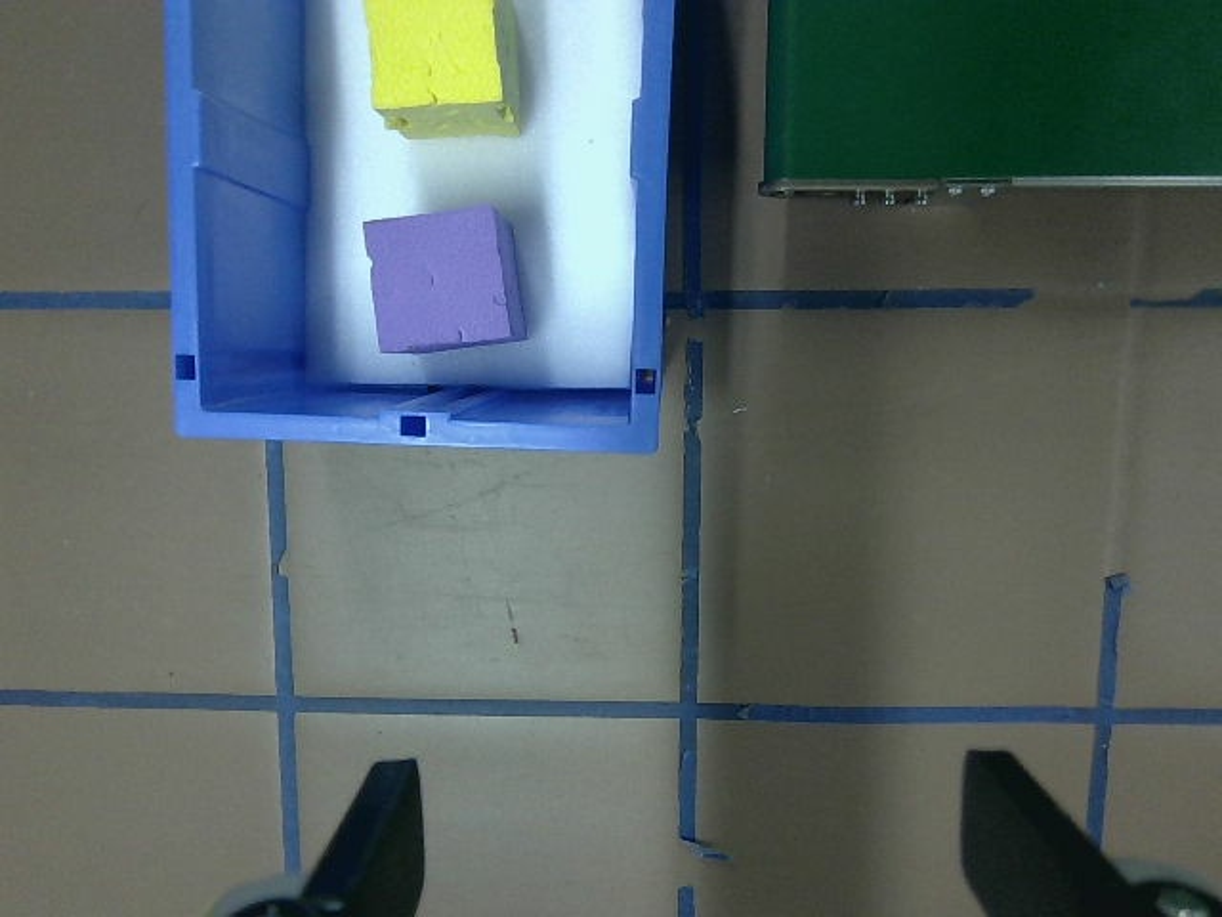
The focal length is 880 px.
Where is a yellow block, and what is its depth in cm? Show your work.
Position in the image: (445, 69)
Edge pixels: (370, 70), (515, 64)
Span in the image = √((515 - 370)² + (70 - 64)²) = 145 px
Real span ≈ 6.5 cm
Depth = focal length · real span / span in the image = 880 · 6.5 / 145 = 39.4 cm
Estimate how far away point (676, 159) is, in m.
0.468
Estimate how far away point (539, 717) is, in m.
0.518
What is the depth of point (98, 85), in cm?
48.1
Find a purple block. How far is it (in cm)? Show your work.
Position in the image: (445, 281)
Edge pixels: (435, 213), (453, 348)
Span in the image = √((453 - 435)² + (348 - 213)²) = 136 px
Real span ≈ 6.2 cm
Depth = focal length · real span / span in the image = 880 · 6.2 / 136 = 40.1 cm
